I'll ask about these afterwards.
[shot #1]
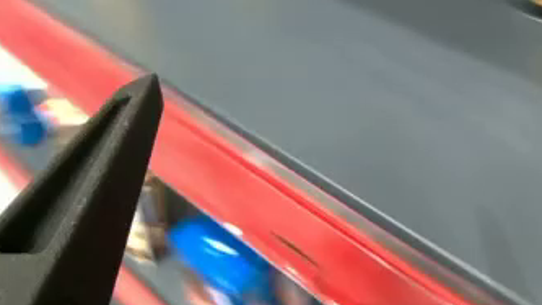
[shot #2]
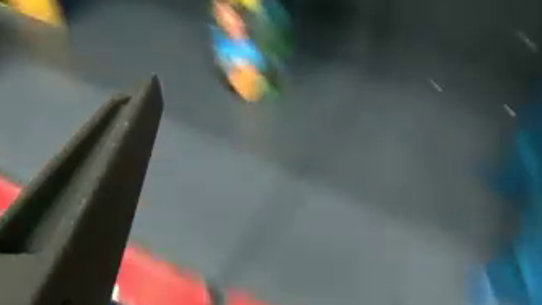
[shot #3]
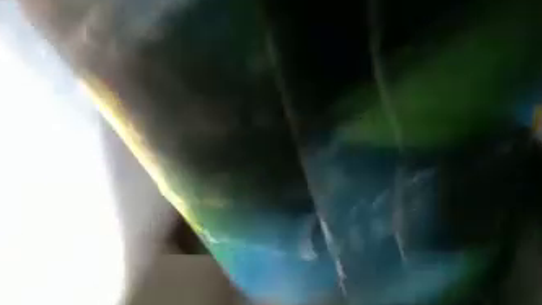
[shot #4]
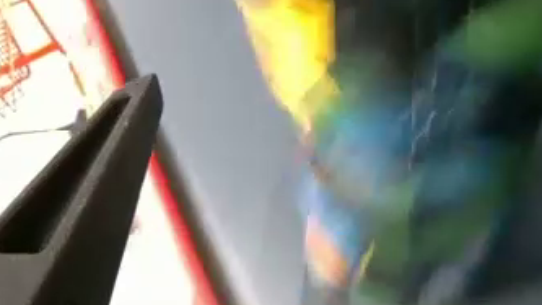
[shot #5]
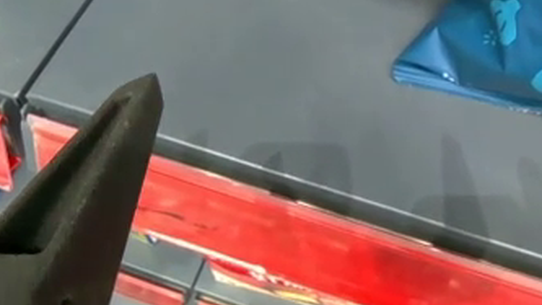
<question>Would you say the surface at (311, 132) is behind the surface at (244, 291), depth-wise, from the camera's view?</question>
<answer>no</answer>
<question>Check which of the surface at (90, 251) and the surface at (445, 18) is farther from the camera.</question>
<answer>the surface at (445, 18)</answer>
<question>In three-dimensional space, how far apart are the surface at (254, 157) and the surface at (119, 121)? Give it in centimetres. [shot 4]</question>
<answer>approx. 12.8cm</answer>
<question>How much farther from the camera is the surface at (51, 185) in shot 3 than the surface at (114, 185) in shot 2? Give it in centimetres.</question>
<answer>13.8cm</answer>
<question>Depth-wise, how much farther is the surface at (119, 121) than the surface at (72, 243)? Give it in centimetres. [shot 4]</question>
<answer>approx. 2.3cm</answer>
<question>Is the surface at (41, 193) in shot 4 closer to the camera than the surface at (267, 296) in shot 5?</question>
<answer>yes</answer>
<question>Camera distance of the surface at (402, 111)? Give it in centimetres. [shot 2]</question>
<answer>approx. 49.6cm</answer>
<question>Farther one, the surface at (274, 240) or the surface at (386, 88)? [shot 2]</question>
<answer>the surface at (386, 88)</answer>
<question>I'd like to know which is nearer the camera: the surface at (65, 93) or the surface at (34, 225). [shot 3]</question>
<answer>the surface at (34, 225)</answer>
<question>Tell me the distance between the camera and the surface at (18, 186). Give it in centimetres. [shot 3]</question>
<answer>approx. 24.2cm</answer>
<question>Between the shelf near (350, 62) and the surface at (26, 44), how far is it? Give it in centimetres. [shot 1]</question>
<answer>approx. 20.7cm</answer>
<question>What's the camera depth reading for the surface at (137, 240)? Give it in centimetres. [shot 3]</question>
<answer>approx. 21.5cm</answer>
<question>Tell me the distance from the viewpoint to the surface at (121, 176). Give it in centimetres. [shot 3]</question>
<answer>approx. 23.4cm</answer>
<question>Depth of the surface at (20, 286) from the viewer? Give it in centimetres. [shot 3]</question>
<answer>approx. 21.5cm</answer>
